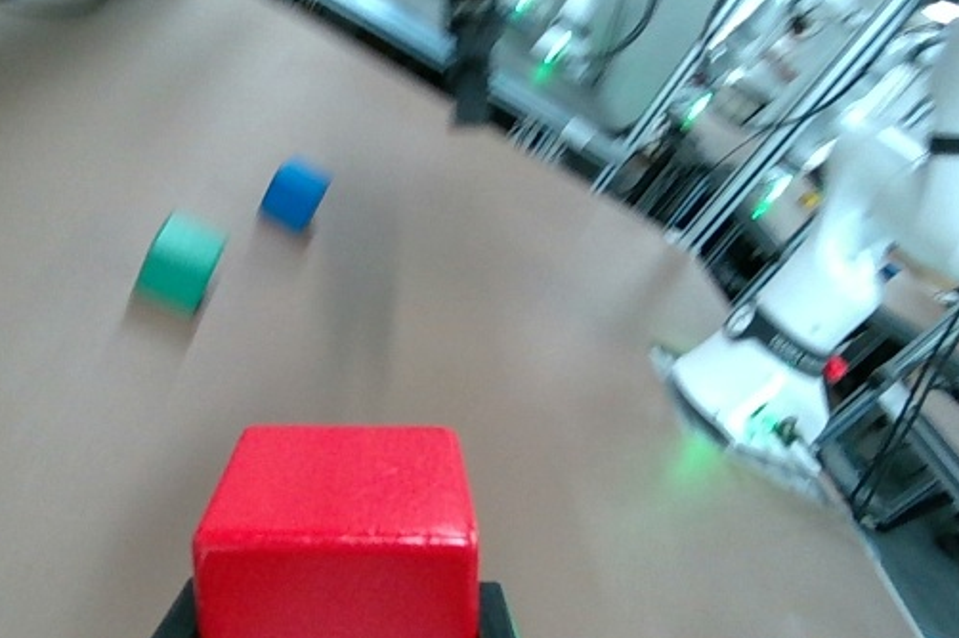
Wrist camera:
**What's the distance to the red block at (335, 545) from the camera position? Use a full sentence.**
The red block at (335, 545) is at a depth of 12.6 cm.

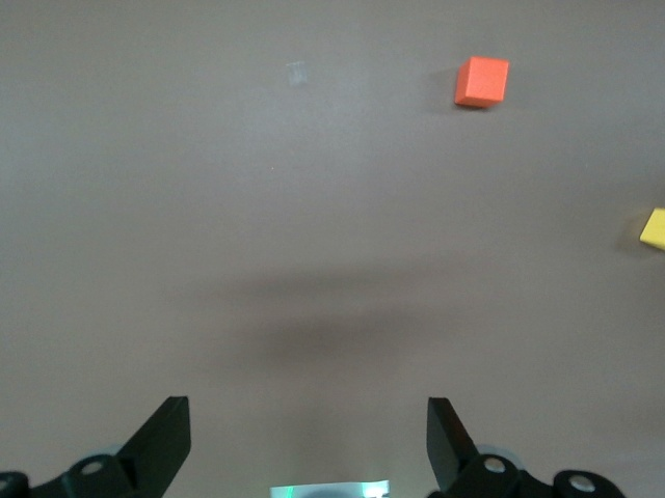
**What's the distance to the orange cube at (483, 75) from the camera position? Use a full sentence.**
The orange cube at (483, 75) is at a depth of 50.9 cm.

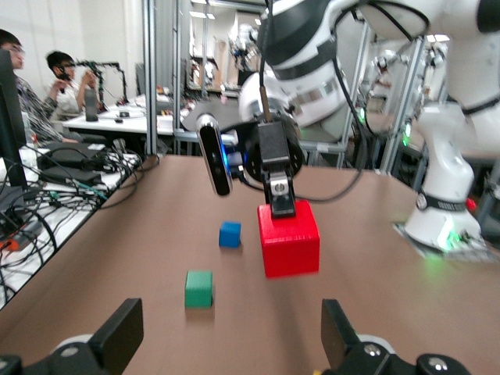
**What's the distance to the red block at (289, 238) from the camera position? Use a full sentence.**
The red block at (289, 238) is at a depth of 31.9 cm.

